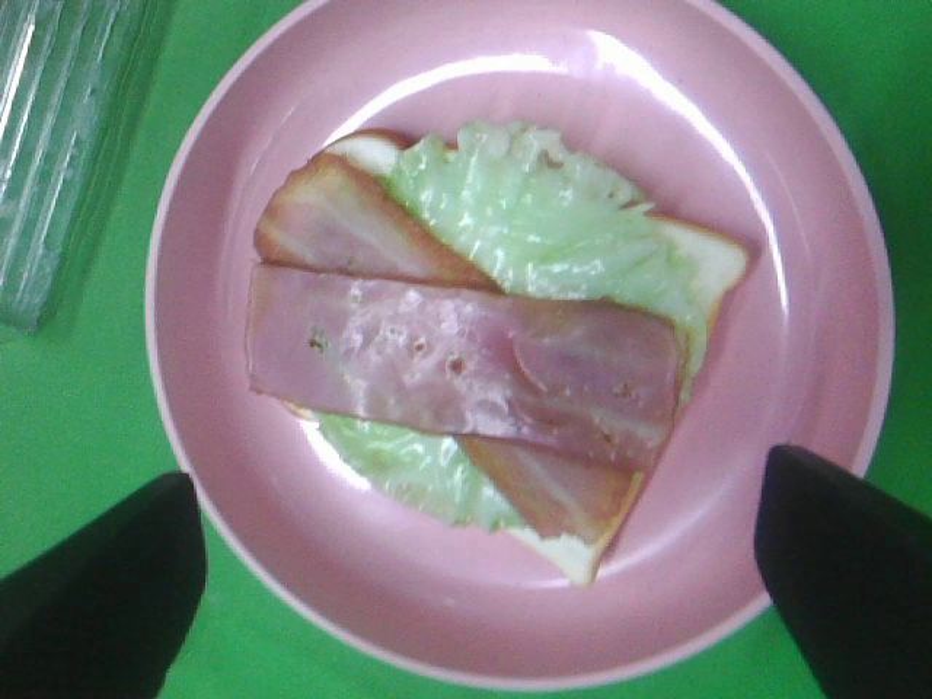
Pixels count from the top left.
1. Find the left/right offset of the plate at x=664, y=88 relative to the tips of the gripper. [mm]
It comes to 59 millimeters right.
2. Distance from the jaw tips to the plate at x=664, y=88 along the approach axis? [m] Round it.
0.12 meters in the pointing direction.
